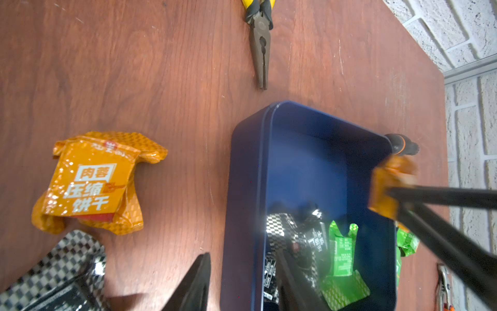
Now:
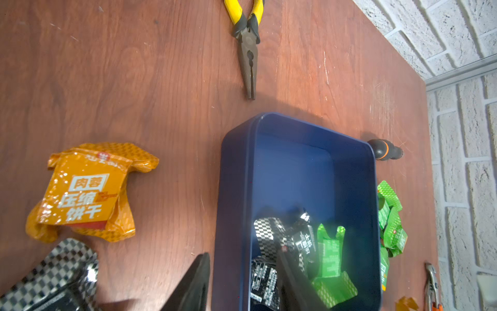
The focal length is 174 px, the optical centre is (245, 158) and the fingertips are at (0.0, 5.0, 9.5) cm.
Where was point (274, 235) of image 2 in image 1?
[285, 232]
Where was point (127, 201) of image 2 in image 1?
[135, 193]
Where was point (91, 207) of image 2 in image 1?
[98, 198]
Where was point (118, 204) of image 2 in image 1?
[126, 196]
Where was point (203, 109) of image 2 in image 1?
[213, 98]
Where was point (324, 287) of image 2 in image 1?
[335, 286]
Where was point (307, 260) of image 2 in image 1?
[319, 258]
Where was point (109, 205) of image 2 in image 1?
[116, 196]
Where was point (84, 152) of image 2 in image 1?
[90, 140]
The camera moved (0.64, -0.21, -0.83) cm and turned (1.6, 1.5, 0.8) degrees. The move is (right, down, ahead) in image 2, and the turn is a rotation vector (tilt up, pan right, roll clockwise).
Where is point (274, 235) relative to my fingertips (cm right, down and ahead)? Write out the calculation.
Same point in image 1: (285, 232)
Lens distortion: small
Without the rotation = (285, 232) rotated by (-1.6, -1.5, -0.8) degrees = (282, 237)
Disparity in x = 282 - 274 = 8 px, too small to triangulate
Depth ~ 18.4 cm
Right of the camera ~ 3.1 cm
Down from the camera ~ 7.6 cm
Offset = (right, down, depth) - fingertips = (3.1, 7.6, 18.4) - (0.0, 5.0, 9.5) = (3.1, 2.6, 8.9) cm
If I closed now, would that point be between the fingertips? no
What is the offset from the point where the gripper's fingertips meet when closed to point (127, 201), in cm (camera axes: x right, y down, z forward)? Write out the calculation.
Same point in image 1: (135, 193)
Lens distortion: small
Without the rotation = (135, 193) rotated by (-1.6, -1.5, -0.8) degrees = (128, 200)
Disparity in x = 128 - 127 = 1 px, too small to triangulate
Depth ~ 13.0 cm
Right of the camera ~ -8.8 cm
Down from the camera ~ 3.0 cm
Offset = (right, down, depth) - fingertips = (-8.8, 3.0, 13.0) - (0.0, 5.0, 9.5) = (-8.8, -2.0, 3.5) cm
If I closed now, would that point be between the fingertips? no
